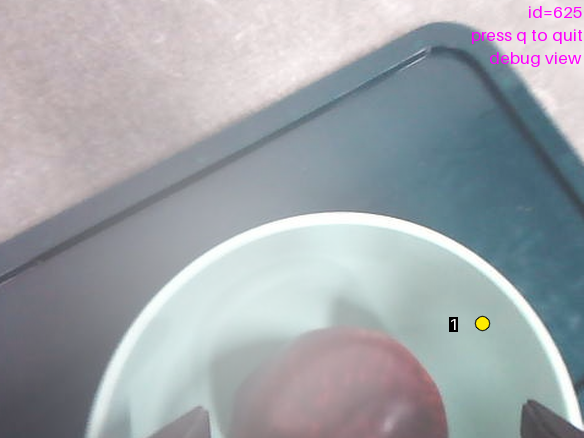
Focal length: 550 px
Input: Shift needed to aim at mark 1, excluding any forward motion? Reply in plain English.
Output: Jog 0.033m right and 0.003m up.
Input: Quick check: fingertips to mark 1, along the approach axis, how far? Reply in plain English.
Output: It's 0.045m.
